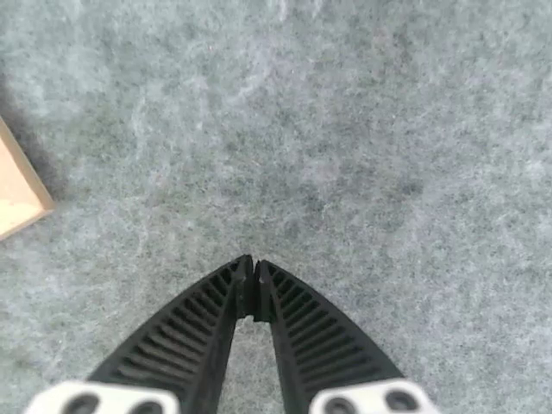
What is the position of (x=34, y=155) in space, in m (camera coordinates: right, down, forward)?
(-0.081, -0.016, 0.135)

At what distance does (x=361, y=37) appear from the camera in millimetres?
147

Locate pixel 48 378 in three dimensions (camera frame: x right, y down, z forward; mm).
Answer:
(-78, 61, 137)

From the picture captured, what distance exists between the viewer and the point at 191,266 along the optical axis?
0.466 feet

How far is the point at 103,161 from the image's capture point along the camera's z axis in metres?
0.14

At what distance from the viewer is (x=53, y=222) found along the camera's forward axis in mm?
136

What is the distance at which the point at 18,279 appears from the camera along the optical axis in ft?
0.45

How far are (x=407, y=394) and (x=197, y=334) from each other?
4.9cm

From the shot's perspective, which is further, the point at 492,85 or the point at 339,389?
the point at 492,85

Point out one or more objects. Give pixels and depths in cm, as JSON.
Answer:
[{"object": "tray", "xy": [18, 193], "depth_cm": 12.6}]

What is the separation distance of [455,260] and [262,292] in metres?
0.08

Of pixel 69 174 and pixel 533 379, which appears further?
pixel 533 379

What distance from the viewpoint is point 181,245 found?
141mm

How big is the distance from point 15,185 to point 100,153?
0.090 ft

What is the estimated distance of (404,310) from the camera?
0.503ft

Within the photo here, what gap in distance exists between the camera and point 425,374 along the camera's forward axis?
0.509 ft

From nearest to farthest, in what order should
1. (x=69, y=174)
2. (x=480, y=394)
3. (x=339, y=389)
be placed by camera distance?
(x=339, y=389)
(x=69, y=174)
(x=480, y=394)

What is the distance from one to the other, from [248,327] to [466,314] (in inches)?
3.40
